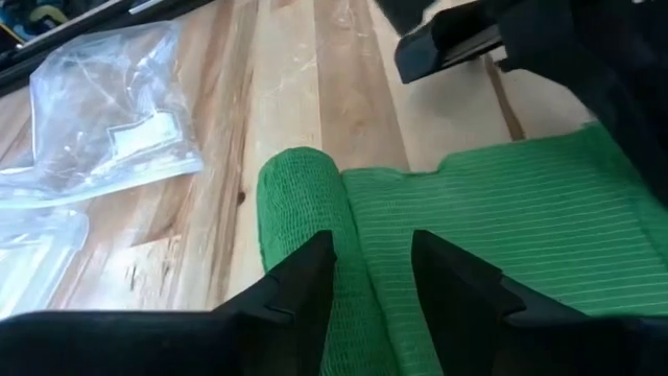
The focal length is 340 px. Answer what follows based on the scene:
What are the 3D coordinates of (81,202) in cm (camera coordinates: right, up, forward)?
(-19.0, -0.8, 24.9)

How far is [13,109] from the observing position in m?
0.421

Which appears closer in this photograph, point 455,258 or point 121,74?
point 455,258

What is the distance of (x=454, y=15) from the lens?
0.153 m

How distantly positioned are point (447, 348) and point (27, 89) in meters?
0.591

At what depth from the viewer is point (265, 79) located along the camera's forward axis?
249mm

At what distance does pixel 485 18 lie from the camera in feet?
0.503

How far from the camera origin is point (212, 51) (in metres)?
0.306

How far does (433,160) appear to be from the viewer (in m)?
0.159

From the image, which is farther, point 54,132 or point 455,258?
point 54,132

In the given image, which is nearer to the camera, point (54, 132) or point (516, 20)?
point (516, 20)

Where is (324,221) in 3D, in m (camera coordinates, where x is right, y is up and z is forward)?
(-0.005, -0.011, 0.127)

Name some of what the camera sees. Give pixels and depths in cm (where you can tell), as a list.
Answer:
- clear plastic bag (103, 104)
- bright green soft cloth bandage (459, 230): 13.7 cm

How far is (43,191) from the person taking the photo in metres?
0.221

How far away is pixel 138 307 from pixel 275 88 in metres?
0.160

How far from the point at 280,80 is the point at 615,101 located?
0.631ft

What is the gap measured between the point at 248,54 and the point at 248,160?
0.121 metres

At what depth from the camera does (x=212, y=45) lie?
315mm
